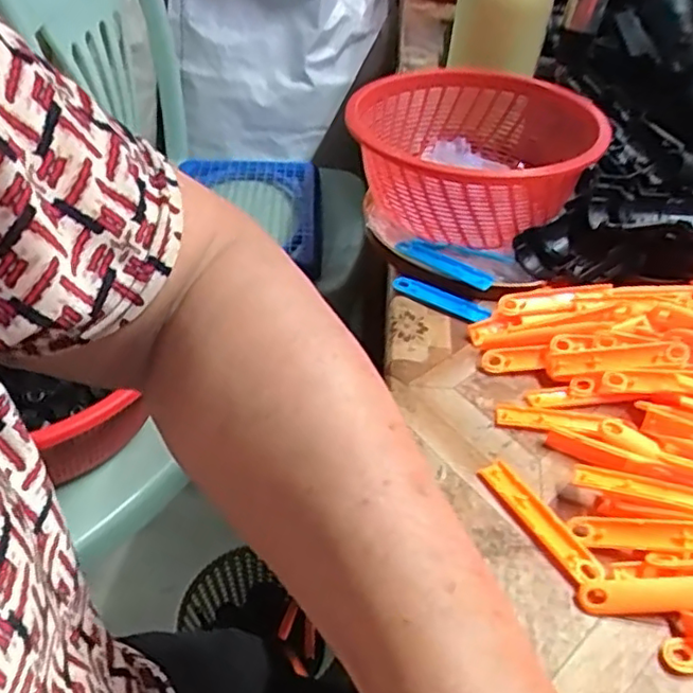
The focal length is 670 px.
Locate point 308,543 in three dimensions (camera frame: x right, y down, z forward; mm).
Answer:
(-12, 64, 218)

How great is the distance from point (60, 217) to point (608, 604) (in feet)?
0.89

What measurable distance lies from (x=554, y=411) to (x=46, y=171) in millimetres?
284

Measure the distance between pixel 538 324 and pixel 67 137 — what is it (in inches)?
11.27

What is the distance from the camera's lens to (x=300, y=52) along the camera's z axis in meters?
1.08

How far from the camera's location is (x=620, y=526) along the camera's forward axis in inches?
12.41

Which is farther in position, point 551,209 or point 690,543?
point 551,209

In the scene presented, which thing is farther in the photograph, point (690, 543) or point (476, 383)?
point (476, 383)

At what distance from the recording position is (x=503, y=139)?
1.829 ft

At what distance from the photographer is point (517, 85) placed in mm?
523

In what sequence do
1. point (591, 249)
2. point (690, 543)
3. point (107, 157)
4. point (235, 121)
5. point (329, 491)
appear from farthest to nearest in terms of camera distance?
point (235, 121), point (591, 249), point (690, 543), point (107, 157), point (329, 491)

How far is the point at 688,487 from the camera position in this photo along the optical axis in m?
0.32

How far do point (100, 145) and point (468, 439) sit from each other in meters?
0.23

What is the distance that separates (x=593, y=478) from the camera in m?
0.33

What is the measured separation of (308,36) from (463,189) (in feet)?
2.51

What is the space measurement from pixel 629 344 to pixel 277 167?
850 millimetres

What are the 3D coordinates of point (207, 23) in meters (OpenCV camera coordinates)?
(-0.230, -0.533, 1.105)

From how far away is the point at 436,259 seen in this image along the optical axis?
45.8 cm

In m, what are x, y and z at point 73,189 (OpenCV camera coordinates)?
(-0.090, -0.052, 0.222)

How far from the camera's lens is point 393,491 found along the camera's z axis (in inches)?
8.08

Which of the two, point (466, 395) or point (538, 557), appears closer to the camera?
point (538, 557)

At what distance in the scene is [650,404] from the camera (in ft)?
1.21

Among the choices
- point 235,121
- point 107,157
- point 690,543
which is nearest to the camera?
point 107,157
